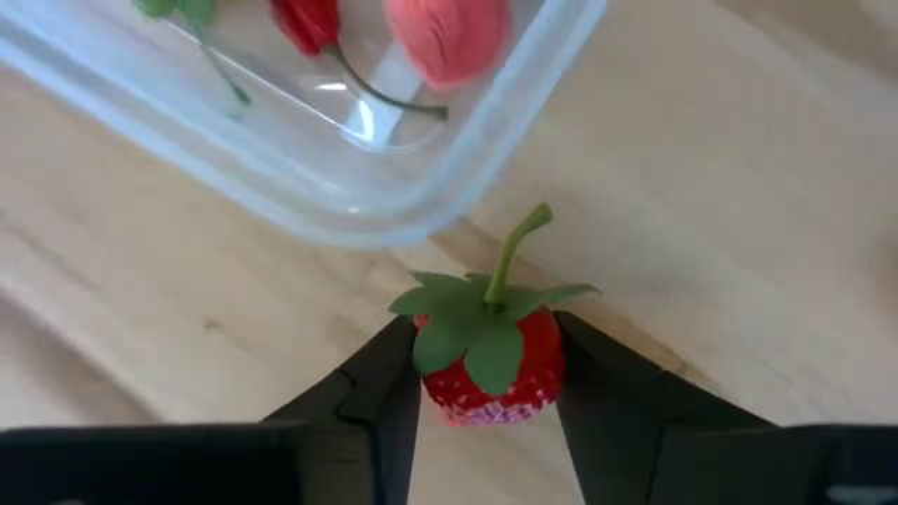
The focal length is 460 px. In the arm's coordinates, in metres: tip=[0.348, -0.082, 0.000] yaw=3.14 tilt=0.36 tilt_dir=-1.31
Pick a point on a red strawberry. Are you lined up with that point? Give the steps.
Red strawberry: pixel (494, 368)
Spot straight below the gripper: (494, 336)
Gap right in the picture ≈ 0.000 m
Gap up in the picture ≈ -0.002 m
Picture right, in the arm's axes = (cos(yaw), sin(yaw)) = (cos(3.14), sin(3.14)) = (-1.000, 0.002)
Picture up, in the arm's axes = (-sin(yaw), cos(yaw)) = (-0.002, -1.000)
Move = gap right × picture right + gap up × picture up = 0.000 × (-1.000, 0.002) + (-0.002) × (-0.002, -1.000) = (0.000, 0.002) m
Target = tip + move = (0.348, -0.082) + (0.000, 0.002) = (0.348, -0.080) m
Length of the move = √(0.000² + 0.002²) = 0.002 m
Lined up (within 0.02 m)? 0.002 < 0.02, so yes
